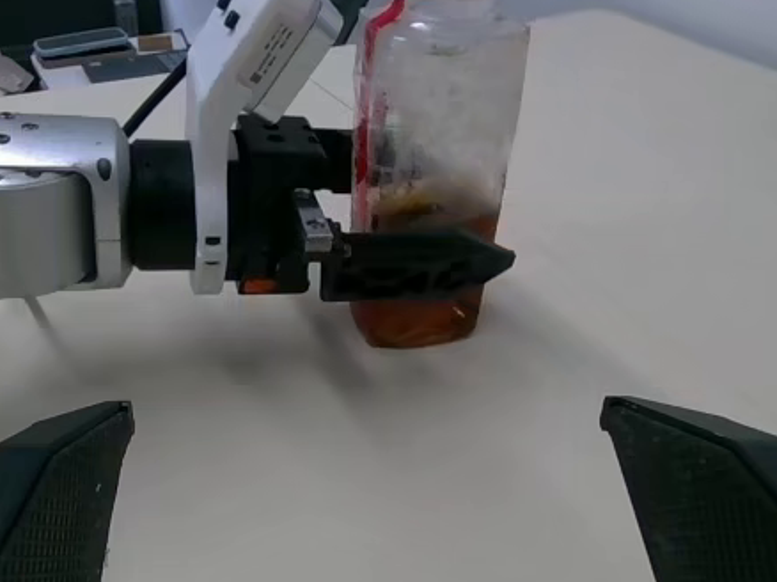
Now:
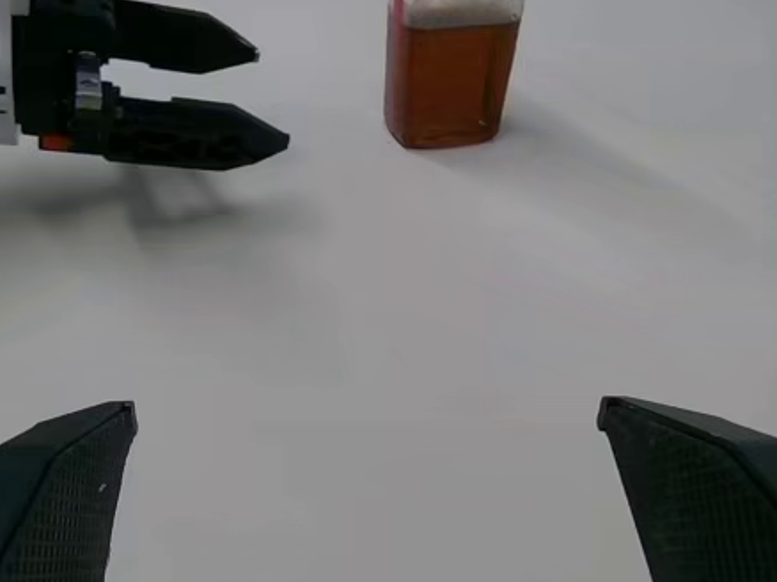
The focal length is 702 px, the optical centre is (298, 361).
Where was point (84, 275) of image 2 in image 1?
out of view
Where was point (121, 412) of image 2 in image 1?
on the gripper
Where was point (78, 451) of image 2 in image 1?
on the gripper
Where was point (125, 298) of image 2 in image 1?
hidden
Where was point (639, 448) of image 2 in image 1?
on the gripper
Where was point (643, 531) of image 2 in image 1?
on the gripper
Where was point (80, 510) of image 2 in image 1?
on the gripper
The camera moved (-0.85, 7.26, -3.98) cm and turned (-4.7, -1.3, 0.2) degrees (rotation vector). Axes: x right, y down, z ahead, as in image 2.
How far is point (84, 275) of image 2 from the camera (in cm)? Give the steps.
In image 1: out of view, so can't triangulate
Depth: about 27.4 cm
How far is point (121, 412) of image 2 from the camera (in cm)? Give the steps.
In image 1: it moves with the camera, so can't triangulate
Depth: about 9.5 cm
